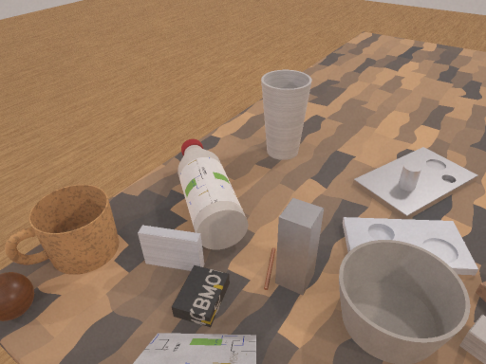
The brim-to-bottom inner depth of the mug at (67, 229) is 2.1 inches.
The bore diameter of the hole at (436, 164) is 1.0 inches.
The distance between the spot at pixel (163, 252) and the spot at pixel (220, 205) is 2.9 inches.
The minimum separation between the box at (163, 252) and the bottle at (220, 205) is 0.5 inches.
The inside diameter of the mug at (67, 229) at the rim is 2.9 inches.
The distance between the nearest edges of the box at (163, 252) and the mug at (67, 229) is 1.5 inches.
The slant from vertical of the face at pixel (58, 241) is 1 degree.
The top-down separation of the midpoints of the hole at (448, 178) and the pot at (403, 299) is 9.4 inches.
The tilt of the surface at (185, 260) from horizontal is 90 degrees.
